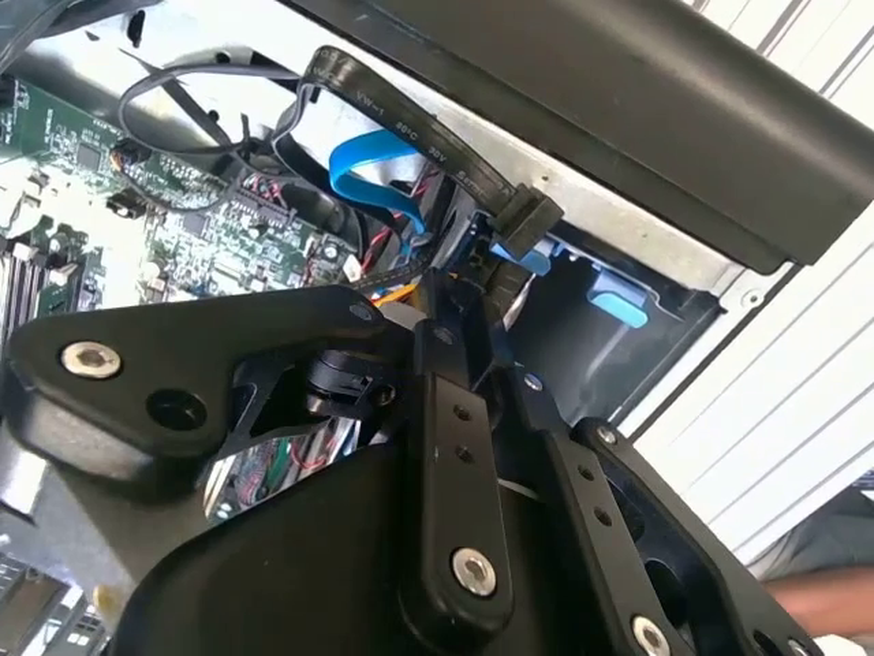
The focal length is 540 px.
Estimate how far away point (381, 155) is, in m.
0.13
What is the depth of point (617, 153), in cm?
11.7
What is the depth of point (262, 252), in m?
0.30
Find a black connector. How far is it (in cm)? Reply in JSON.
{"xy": [533, 212], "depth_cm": 11.0}
